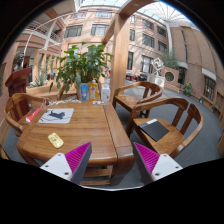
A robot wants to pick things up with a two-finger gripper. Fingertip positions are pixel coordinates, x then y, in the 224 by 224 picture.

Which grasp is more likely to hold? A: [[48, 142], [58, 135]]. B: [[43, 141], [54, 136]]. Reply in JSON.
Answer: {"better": "A", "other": "finger_hits_object"}

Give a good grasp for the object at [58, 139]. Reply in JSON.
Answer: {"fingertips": [[50, 144], [61, 137]]}

